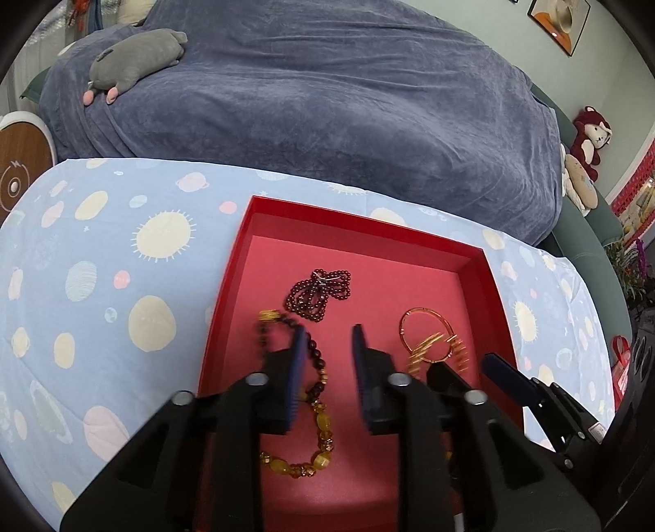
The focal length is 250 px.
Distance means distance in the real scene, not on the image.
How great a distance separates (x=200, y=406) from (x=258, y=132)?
67.2cm

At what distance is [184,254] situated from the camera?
0.669ft

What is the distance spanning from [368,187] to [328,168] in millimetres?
141

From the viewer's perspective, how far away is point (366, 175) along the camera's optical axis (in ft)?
2.30

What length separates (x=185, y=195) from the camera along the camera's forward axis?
0.797 feet

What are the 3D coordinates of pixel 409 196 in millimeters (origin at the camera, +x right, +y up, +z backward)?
(262, 223, -755)

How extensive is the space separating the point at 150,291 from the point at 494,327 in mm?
315

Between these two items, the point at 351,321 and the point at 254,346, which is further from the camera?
the point at 351,321

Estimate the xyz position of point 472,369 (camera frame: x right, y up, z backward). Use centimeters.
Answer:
(14.3, -10.2, -20.5)

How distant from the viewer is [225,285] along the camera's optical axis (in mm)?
151

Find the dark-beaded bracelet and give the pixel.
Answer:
(315, 360)

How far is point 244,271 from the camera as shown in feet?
0.68

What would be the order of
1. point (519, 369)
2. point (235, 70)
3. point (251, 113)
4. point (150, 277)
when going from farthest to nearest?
point (235, 70), point (251, 113), point (519, 369), point (150, 277)

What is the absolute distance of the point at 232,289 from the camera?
17.5 cm

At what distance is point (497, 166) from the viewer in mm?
709

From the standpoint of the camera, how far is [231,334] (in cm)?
17.5

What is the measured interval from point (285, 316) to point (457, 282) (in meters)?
0.20

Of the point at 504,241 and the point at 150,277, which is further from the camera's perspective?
the point at 504,241
